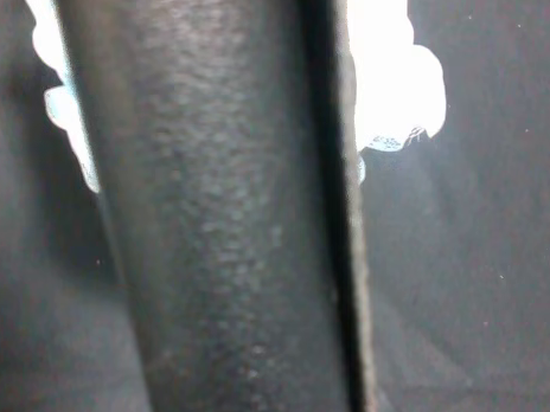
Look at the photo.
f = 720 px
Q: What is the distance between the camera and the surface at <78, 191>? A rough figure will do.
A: 32cm
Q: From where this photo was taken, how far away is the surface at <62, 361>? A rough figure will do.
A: 32cm
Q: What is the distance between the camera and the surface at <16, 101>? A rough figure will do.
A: 32cm
